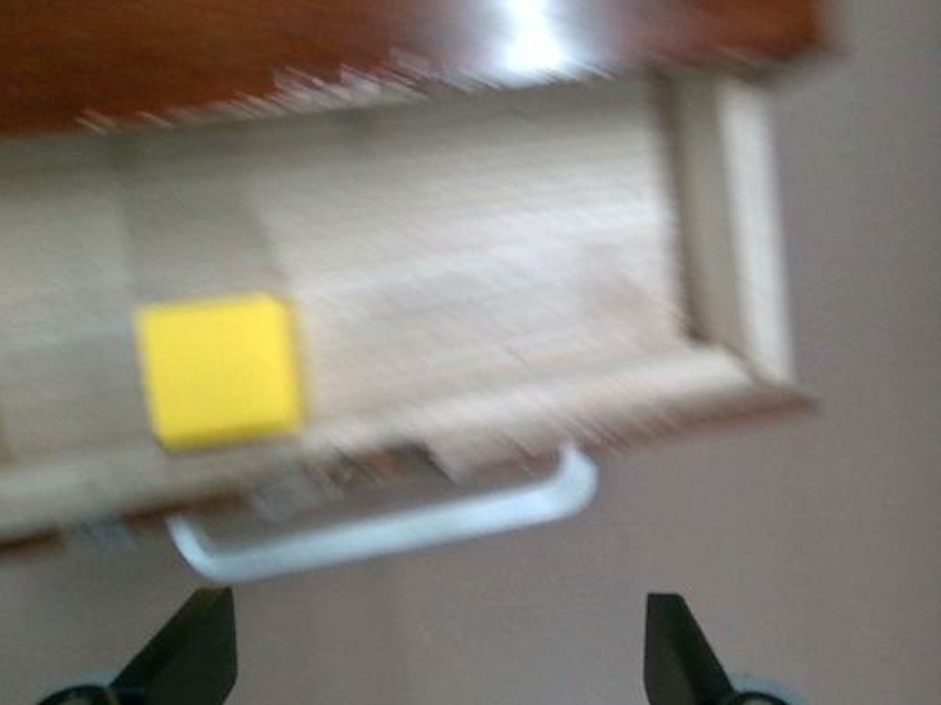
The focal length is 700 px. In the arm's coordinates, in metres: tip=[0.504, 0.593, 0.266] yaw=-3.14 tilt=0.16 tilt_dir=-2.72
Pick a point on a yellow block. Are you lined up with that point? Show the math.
Yellow block: pixel (218, 357)
Going straight down, the gripper lands at: (420, 487)
Error right in the image ~ -0.073 m
Error up in the image ~ 0.055 m
Image right, in the arm's axes = (cos(yaw), sin(yaw)) = (cos(-3.14), sin(-3.14)) = (-1.000, -0.002)
Image up, in the arm's axes = (-sin(yaw), cos(yaw)) = (0.002, -1.000)
Move = error right * image right + error up * image up = -0.073 * (-1.000, -0.002) + 0.055 * (0.002, -1.000) = (0.073, -0.055) m
Goal = tip + move = (0.504, 0.593) + (0.073, -0.055) = (0.577, 0.538) m
Length of the move = sqrt(0.073**2 + (-0.055)**2) = 0.091 m
Lined up (within 0.02 m)? 0.091 >= 0.02, so no
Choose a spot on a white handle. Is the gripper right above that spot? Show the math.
White handle: pixel (389, 532)
Going straight down, the gripper lands at: (420, 487)
Error right in the image ~ -0.012 m
Error up in the image ~ -0.017 m
Image right, in the arm's axes = (cos(yaw), sin(yaw)) = (cos(-3.14), sin(-3.14)) = (-1.000, -0.002)
Image up, in the arm's axes = (-sin(yaw), cos(yaw)) = (0.002, -1.000)
Move = error right * image right + error up * image up = -0.012 * (-1.000, -0.002) + (-0.017) * (0.002, -1.000) = (0.012, 0.017) m
Goal = tip + move = (0.504, 0.593) + (0.012, 0.017) = (0.516, 0.610) m
Length of the move = sqrt(0.012**2 + 0.017**2) = 0.021 m
Lined up (within 0.02 m)? 0.021 >= 0.02, so no
